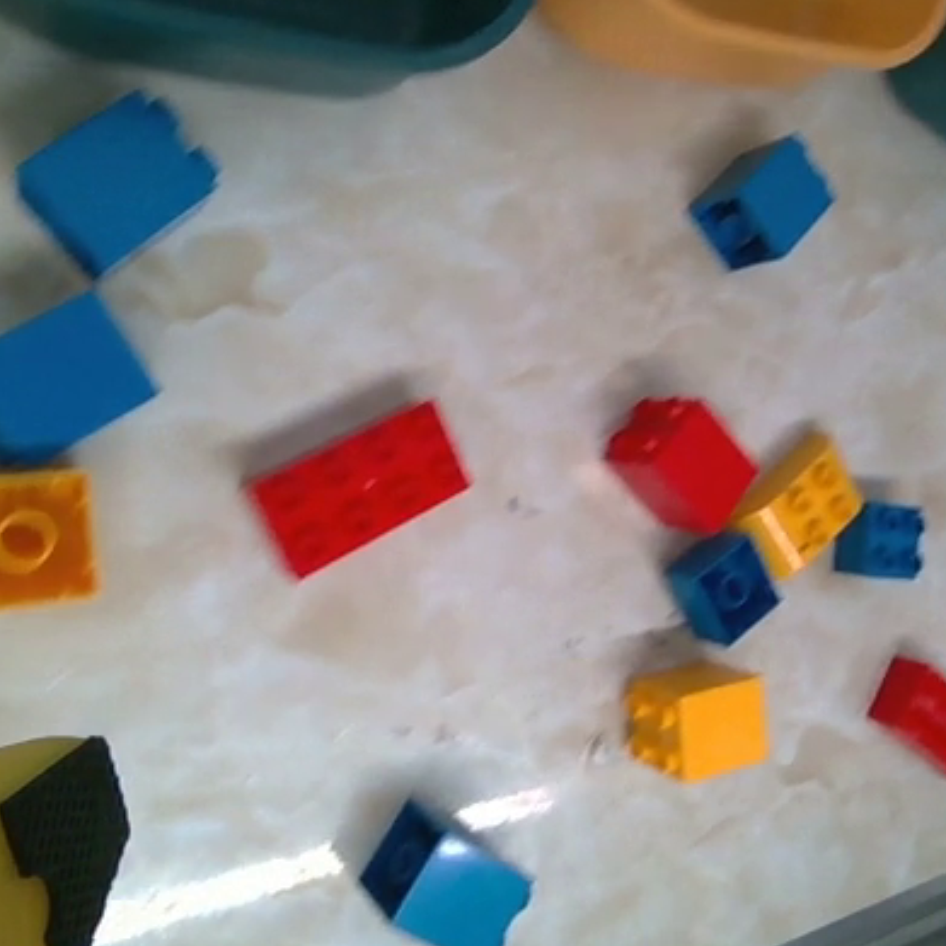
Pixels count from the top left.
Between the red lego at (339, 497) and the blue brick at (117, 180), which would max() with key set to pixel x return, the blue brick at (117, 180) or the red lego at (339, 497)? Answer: the red lego
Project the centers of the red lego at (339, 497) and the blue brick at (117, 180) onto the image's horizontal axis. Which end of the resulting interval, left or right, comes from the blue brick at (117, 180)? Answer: left
